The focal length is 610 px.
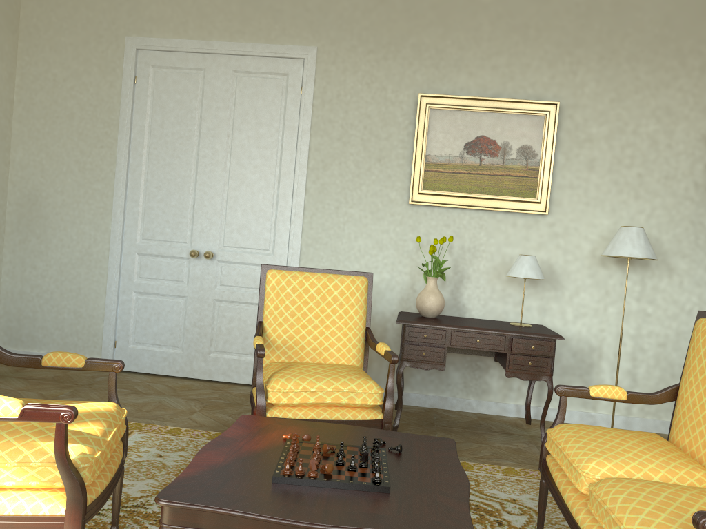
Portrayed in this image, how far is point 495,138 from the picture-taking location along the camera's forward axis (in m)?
4.80

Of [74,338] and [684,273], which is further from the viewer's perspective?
[74,338]

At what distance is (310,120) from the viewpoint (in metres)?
4.96

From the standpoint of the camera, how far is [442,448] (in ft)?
7.67

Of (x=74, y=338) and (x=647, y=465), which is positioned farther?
(x=74, y=338)

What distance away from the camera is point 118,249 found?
5141 mm

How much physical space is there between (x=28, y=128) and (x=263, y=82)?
207 centimetres

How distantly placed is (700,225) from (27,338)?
558 cm

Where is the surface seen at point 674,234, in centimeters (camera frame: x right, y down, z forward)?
(248, -23, 471)

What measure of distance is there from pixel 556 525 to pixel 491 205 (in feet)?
8.48

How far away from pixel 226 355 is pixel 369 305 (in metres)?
1.95

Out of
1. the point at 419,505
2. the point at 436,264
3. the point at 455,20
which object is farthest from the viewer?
the point at 455,20

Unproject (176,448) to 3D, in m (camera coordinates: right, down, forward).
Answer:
(-1.00, 1.04, 3.46)

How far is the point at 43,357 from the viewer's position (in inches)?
93.1

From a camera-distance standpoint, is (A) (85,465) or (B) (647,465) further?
(B) (647,465)

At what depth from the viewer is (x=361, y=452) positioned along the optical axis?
2125mm

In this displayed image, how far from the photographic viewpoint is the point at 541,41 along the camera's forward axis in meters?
4.78

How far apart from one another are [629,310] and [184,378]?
12.0 ft

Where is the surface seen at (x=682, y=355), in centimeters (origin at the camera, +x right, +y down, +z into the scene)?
(255, 71, 472)

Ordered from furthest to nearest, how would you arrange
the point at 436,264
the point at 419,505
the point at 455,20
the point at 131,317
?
the point at 131,317, the point at 455,20, the point at 436,264, the point at 419,505

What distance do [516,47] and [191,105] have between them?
105 inches

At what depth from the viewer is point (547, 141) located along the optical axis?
4.75 m

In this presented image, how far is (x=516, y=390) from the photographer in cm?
485
